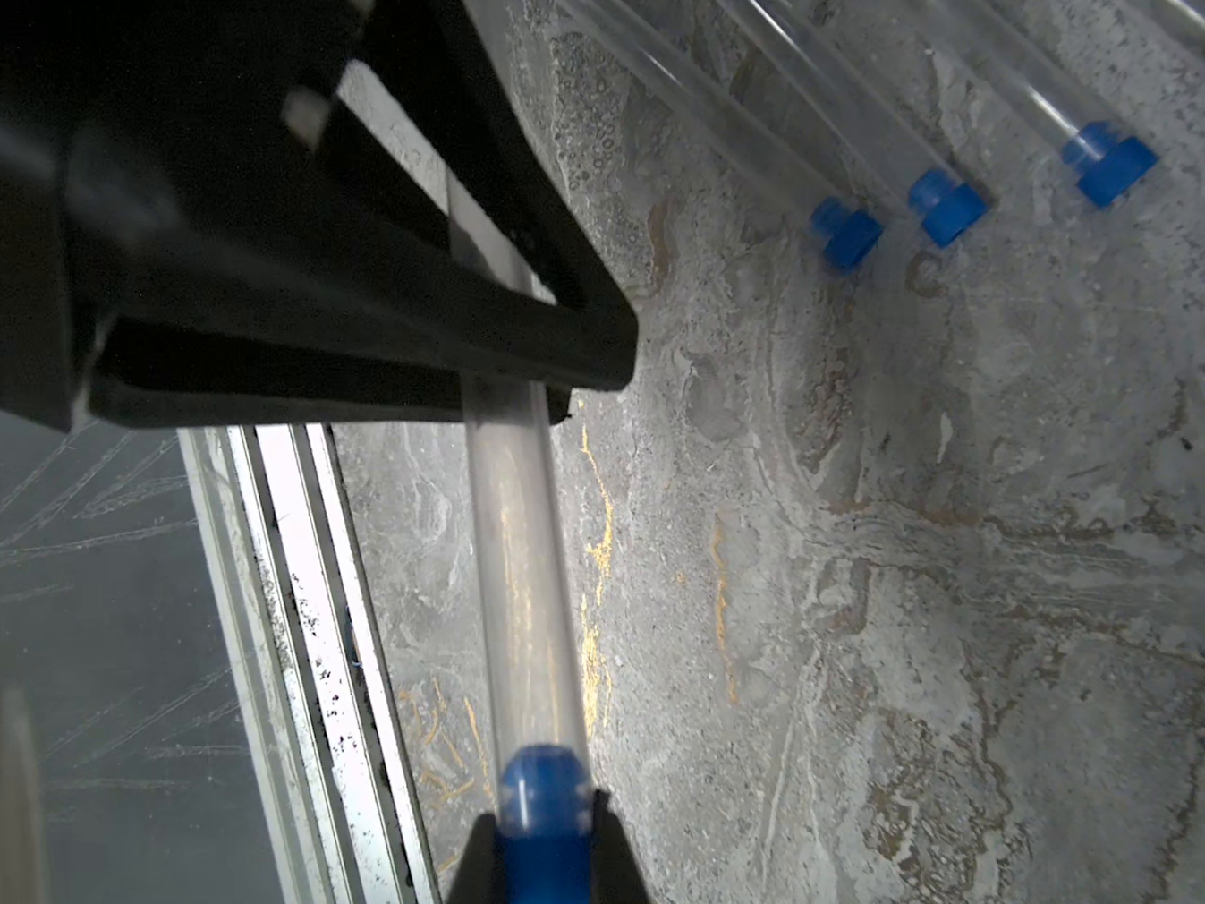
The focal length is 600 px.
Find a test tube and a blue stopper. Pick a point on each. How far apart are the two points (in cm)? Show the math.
Test tube: at (849, 97), depth ≈ 20.5 cm
Blue stopper: at (843, 223), depth ≈ 19.7 cm
Difference across the image ≈ 4.4 cm
Depth difference = 20.5 - 19.7 = 0.8 cm
Distance = √(difference across the image² + depth difference²) = √(4.4² + 0.8²) = 4.5 cm
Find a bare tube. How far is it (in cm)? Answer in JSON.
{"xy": [1075, 123], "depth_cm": 18.6}
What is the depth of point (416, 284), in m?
0.075
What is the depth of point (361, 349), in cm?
7.7
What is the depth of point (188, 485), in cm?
30.9
